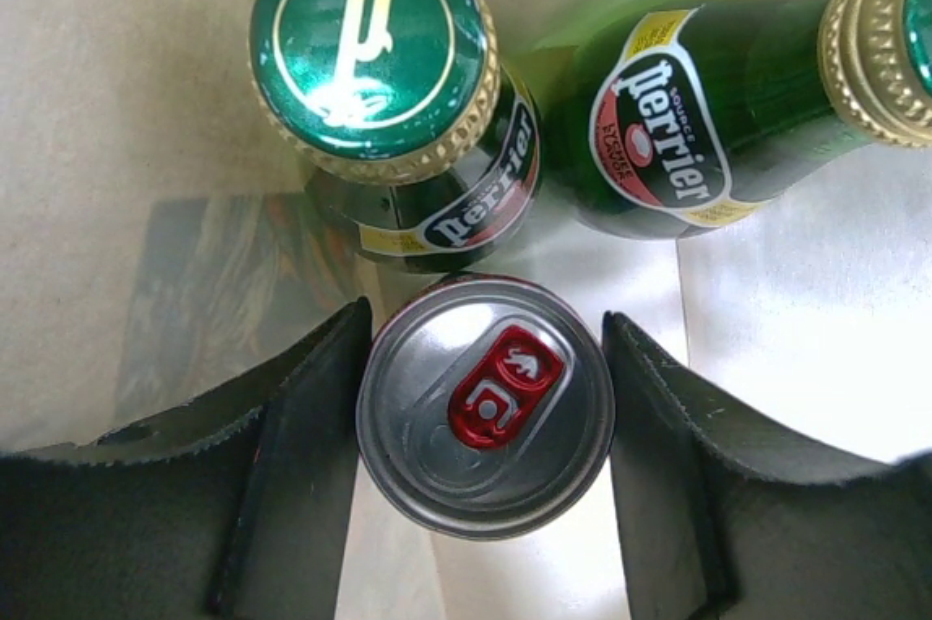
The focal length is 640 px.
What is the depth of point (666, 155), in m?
0.139
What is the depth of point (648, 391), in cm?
9.7
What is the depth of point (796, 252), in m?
0.203
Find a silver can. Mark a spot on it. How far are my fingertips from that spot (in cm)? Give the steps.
Where the fingertips would meet: at (492, 324), depth ≈ 14.9 cm
Silver can: at (484, 406), depth ≈ 12.1 cm
Forward = object depth − fingertip depth = 12.1 − 14.9 = -2.8 cm
Right of the fingertips ≈ 0.0 cm
Down from the fingertips ≈ 1.2 cm
Distance = √(forward² + right² + down²) = √((-2.8)² + 0.0² + 1.2²) = 3.0 cm
